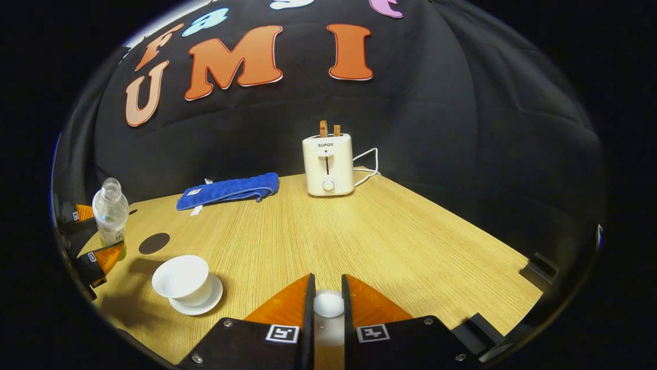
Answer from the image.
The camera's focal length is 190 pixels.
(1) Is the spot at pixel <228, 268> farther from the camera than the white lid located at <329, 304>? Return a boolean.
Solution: True
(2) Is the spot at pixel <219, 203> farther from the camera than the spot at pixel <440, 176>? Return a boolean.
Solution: False
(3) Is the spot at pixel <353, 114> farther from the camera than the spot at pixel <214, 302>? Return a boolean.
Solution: True
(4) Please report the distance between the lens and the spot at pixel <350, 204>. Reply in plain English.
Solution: 0.447 meters from the camera.
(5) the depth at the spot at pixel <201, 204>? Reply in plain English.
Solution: About 0.491 meters from the camera.
